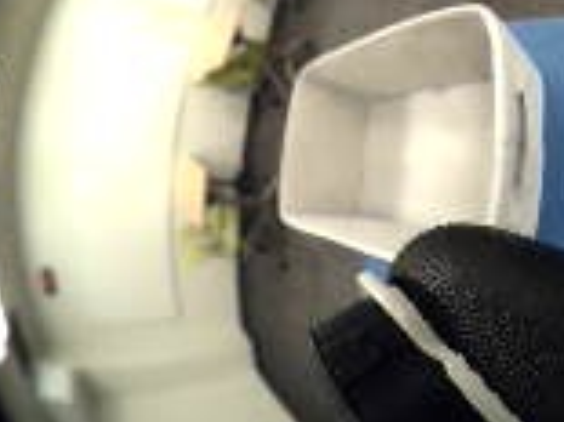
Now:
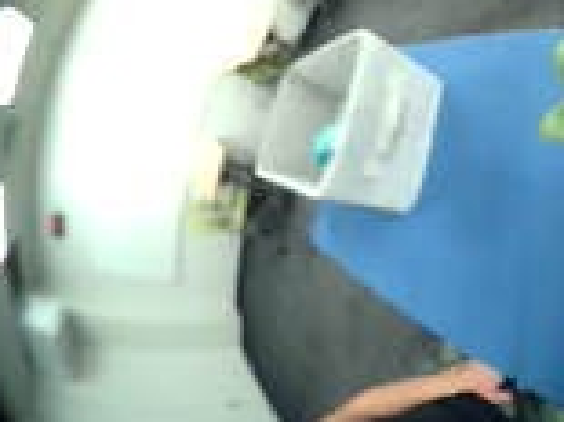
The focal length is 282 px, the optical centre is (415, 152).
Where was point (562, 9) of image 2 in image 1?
out of view
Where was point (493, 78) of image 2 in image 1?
out of view
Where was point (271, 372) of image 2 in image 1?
[296, 392]
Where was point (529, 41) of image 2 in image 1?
out of view
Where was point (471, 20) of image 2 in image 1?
out of view
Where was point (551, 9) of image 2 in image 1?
out of view
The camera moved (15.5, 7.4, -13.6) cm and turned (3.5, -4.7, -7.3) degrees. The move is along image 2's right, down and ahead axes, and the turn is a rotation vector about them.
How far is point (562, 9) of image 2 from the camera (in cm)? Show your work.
Match in image 1: out of view, so can't triangulate
Estimated depth ≈ 116.5 cm
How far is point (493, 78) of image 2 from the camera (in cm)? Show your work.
Match in image 1: out of view, so can't triangulate
Estimated depth ≈ 40.5 cm
